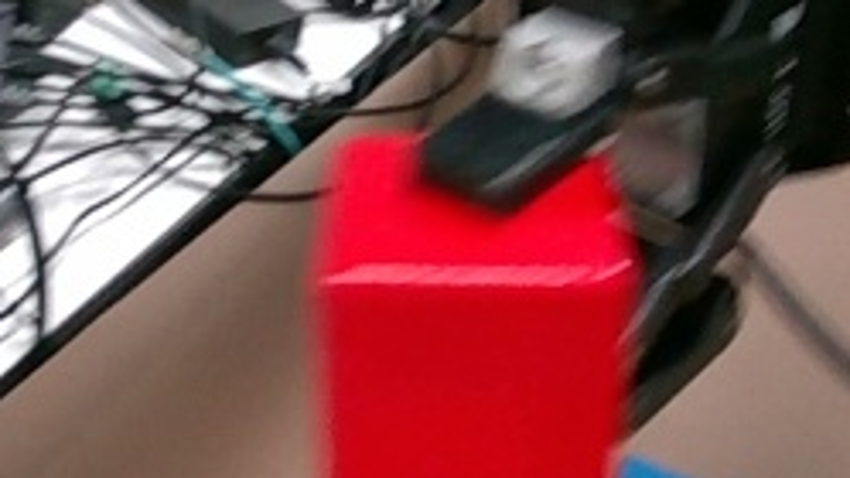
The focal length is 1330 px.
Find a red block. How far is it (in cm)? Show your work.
Location: (476, 367)
Edges: (320, 317), (627, 327)
Size in the image = √((627 - 320)² + (327 - 317)²) = 307 px
Real size ≈ 5.6 cm
Depth = focal length × real size / size in the image = 1330 × 5.6 / 307 = 24.3 cm
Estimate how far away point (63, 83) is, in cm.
96.1
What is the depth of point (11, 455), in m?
0.687
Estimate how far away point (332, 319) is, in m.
0.240
